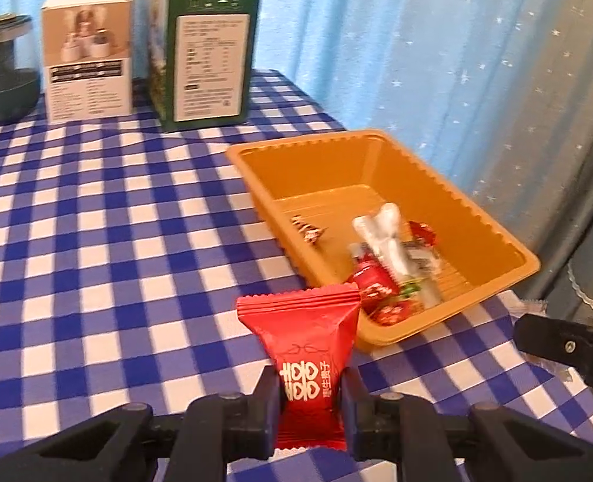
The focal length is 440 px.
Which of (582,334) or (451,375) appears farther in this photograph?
(451,375)

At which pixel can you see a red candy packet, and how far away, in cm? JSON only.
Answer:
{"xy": [305, 351], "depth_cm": 14.7}

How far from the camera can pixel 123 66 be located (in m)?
0.558

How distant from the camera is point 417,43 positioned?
0.858 meters

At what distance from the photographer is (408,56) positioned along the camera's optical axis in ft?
2.887

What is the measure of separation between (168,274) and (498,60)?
0.938m

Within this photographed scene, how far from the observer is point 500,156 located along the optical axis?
1143 mm

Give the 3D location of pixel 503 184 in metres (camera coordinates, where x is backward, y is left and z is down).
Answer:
(-1.185, -0.605, -0.174)

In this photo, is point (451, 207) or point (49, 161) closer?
point (451, 207)

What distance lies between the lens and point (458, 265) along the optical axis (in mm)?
437

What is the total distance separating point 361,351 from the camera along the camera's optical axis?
0.346 metres

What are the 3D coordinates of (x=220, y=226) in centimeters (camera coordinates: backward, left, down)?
(-44.2, 7.7, -1.6)

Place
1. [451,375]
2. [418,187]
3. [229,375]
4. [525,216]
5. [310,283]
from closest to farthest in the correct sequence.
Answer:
[229,375]
[451,375]
[310,283]
[418,187]
[525,216]

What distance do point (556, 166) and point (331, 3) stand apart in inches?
29.15

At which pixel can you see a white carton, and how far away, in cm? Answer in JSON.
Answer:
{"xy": [90, 56], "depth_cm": 53.1}

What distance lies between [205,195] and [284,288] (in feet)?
0.514

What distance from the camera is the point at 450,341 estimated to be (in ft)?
1.197

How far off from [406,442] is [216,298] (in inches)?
12.03

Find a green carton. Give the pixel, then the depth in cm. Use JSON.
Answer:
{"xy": [202, 56], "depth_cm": 52.6}

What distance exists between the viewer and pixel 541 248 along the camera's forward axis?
124.3 cm

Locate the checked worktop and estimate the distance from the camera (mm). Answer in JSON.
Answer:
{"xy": [32, 262], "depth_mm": 362}
